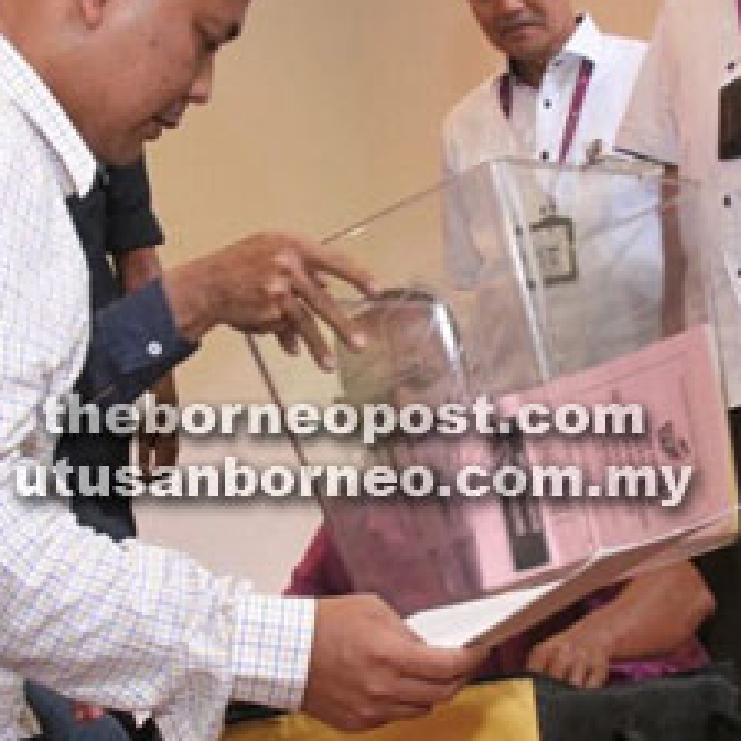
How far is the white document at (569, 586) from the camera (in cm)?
144.3
